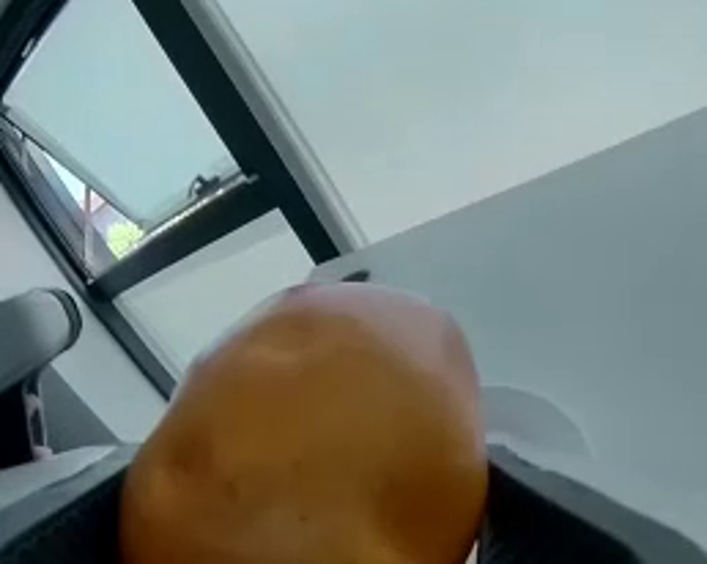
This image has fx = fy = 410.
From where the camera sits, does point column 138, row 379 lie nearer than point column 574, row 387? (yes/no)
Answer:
no
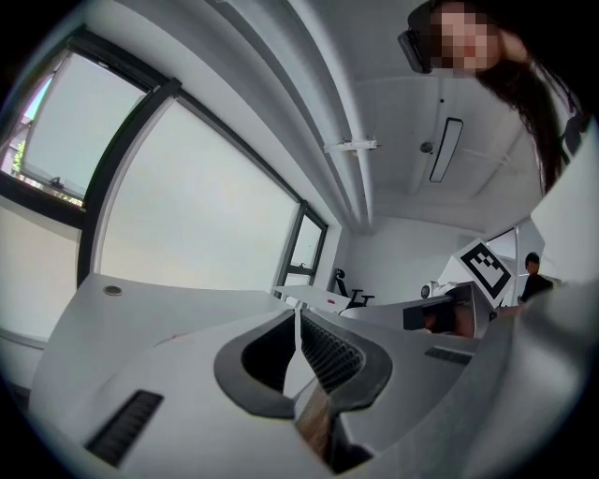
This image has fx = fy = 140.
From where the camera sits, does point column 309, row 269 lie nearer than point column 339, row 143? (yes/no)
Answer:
no
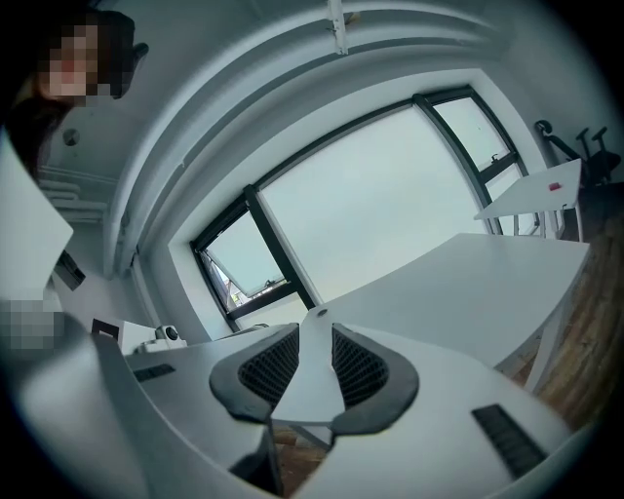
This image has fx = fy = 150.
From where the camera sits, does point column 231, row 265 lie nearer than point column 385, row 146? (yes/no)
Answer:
no
